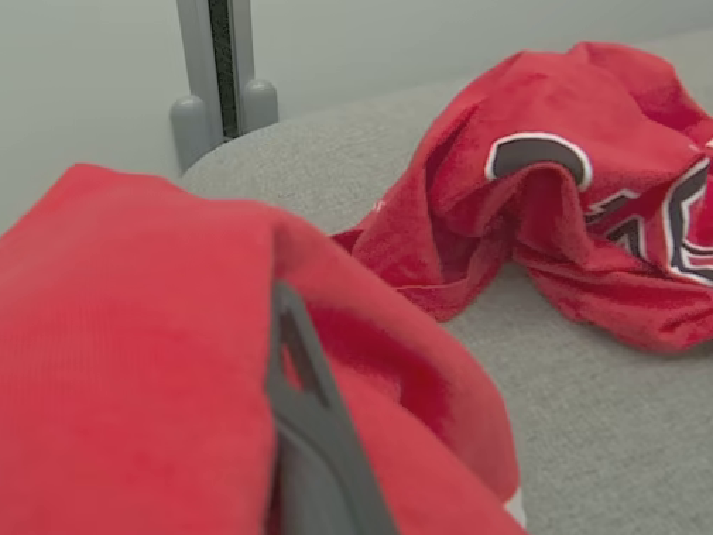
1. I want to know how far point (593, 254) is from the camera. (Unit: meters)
Close to 0.271 m.
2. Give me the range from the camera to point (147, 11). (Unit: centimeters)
About 63.5 cm.
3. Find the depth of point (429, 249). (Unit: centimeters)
The camera is 27.8 cm from point (429, 249).
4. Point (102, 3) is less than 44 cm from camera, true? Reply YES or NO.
NO
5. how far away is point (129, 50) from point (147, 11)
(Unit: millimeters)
~41 mm
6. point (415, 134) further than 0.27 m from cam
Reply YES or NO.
YES
